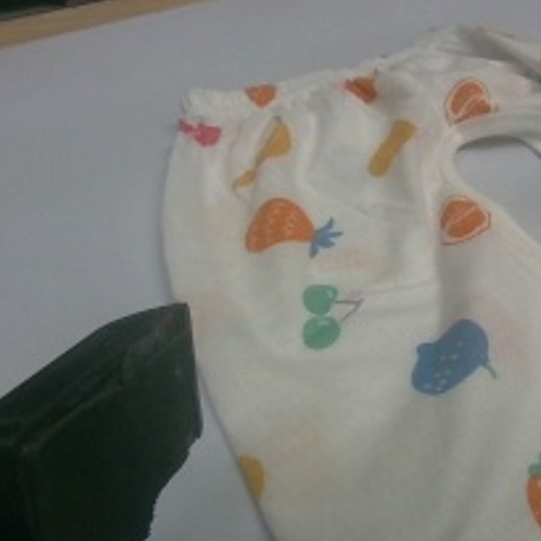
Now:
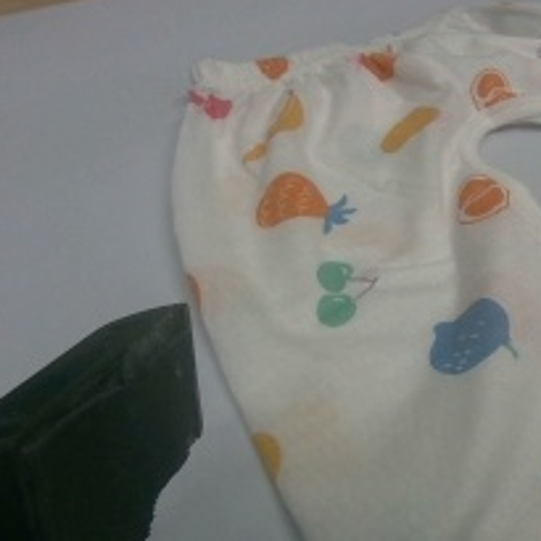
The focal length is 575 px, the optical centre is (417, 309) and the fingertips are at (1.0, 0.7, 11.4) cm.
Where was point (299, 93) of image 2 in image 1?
[286, 119]
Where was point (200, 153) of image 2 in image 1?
[190, 180]
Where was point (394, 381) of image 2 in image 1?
[376, 402]
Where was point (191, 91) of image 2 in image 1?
[181, 120]
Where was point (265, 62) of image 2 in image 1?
[253, 89]
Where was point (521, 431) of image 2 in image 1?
[499, 450]
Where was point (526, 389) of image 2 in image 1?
[505, 408]
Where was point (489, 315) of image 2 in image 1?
[469, 336]
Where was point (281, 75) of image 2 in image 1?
[268, 102]
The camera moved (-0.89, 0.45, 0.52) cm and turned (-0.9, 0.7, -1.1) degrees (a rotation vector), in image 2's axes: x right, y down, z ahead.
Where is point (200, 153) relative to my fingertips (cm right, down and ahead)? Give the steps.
Same point in image 1: (190, 180)
Lens distortion: small
With the camera's turn undone = (190, 180) rotated by (0.9, -0.7, 1.1) degrees = (184, 165)
Parallax in x = 184 − 200 = -16 px
Pixels from centre = 184 − 417 = -233 px
Depth = (focal length × move right − pixels from centre × move ahead) ÷ parallax = (575 × (-0.89) − (-233) × 0.52) ÷ (-16) = (-511.75 − (-121.16)) ÷ (-16) = -390.59 ÷ (-16) = 24.4 cm
Right of the camera = (x − centre x) × depth ÷ focal length = (200 − 417) × 24.4 ÷ 575 = -9.2 cm
Down from the camera = (y − centre y) × depth ÷ focal length = (153 − 309) × 24.4 ÷ 575 = -6.6 cm
From the fingertips = (right, down, depth) − fingertips = (-9.2, -6.6, 24.4) − (1.0, 0.7, 11.4) = (-10.2, -7.3, 13.0) cm
If I closed now, would that point be between the fingertips? no
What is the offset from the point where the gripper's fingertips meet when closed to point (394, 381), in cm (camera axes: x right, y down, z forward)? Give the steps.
Same point in image 1: (376, 402)
Lens distortion: small
With the camera's turn undone = (376, 402) rotated by (0.9, -0.7, 1.1) degrees = (367, 392)
Parallax in x = 367 − 394 = -27 px
Pixels from centre = 367 − 417 = -50 px
Depth = (focal length × move right − pixels from centre × move ahead) ÷ parallax = (575 × (-0.89) − (-50) × 0.52) ÷ (-27) = (-511.75 − (-26)) ÷ (-27) = -485.75 ÷ (-27) = 18.0 cm
Right of the camera = (x − centre x) × depth ÷ focal length = (394 − 417) × 18.0 ÷ 575 = -0.7 cm
Down from the camera = (y − centre y) × depth ÷ focal length = (381 − 309) × 18.0 ÷ 575 = 2.3 cm
From the fingertips = (right, down, depth) − fingertips = (-0.7, 2.3, 18.0) − (1.0, 0.7, 11.4) = (-1.7, 1.6, 6.6) cm
If I closed now, would that point be between the fingertips? no
